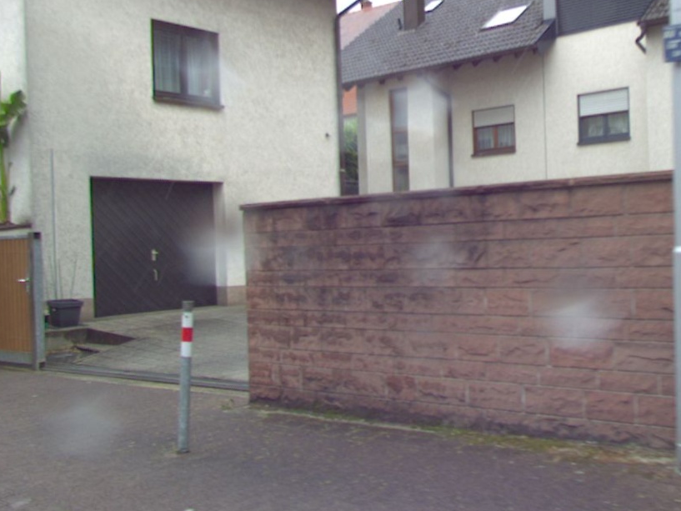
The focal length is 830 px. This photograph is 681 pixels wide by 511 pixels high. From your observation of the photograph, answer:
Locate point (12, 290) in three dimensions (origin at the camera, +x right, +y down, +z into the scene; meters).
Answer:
(-3.94, 0.41, 10.64)

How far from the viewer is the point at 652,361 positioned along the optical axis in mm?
4927

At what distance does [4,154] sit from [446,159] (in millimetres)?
13782

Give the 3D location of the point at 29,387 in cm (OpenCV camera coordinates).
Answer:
(-338, 140, 963)

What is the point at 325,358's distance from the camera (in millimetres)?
6753

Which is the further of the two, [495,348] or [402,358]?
[402,358]

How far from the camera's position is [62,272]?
12656mm

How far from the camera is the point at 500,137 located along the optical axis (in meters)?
23.2

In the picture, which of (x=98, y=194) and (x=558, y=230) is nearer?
(x=558, y=230)

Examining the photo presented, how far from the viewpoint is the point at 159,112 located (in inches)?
545

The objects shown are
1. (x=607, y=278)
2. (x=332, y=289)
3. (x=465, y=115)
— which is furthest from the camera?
(x=465, y=115)

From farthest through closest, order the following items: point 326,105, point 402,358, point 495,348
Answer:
1. point 326,105
2. point 402,358
3. point 495,348

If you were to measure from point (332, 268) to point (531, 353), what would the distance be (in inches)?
73.0

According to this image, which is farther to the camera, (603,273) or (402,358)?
(402,358)

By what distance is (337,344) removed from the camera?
6.63m

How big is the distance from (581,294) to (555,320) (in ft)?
0.89

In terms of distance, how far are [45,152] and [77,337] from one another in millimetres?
2632

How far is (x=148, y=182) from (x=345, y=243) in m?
7.89

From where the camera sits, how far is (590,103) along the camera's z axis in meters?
20.9

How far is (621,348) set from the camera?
198 inches

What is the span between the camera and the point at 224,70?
1479cm

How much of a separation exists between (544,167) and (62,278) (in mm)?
13444

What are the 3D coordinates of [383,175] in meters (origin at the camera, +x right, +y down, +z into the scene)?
(1.33, -2.34, 24.97)
